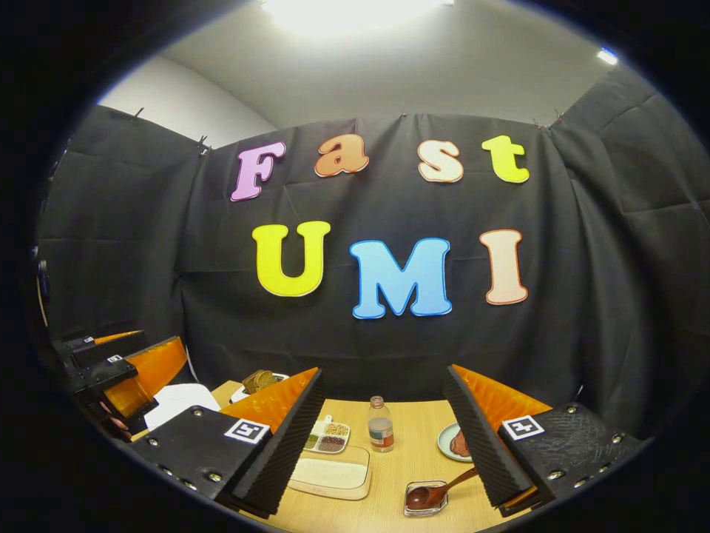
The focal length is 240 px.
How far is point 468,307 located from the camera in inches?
29.73

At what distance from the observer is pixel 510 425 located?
56 mm

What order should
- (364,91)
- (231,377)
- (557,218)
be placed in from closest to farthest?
(557,218), (231,377), (364,91)

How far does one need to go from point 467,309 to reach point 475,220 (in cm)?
37.8

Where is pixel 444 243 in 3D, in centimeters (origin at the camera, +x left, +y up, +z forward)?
(-31.5, 9.6, 80.4)

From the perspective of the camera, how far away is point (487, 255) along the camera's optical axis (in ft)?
2.533

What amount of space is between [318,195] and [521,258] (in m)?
0.838

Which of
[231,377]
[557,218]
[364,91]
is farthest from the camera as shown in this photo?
[364,91]

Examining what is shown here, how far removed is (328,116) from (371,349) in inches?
99.66

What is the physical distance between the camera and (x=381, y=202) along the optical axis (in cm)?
86.4

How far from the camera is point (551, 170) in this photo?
0.735 m

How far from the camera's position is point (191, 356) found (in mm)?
844

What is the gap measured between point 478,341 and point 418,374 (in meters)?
0.255

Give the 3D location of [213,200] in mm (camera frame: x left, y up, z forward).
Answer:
(648, 331, 902)

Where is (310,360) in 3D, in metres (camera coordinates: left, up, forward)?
(0.173, -0.388, 0.809)

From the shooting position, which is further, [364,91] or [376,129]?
[364,91]

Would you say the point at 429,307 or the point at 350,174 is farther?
the point at 350,174

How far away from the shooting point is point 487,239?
78.2cm

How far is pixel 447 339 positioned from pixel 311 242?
626 millimetres

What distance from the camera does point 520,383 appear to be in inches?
26.02

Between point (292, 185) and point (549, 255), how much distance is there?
3.613 ft

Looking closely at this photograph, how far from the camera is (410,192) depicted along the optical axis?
858mm

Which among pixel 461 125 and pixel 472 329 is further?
pixel 461 125
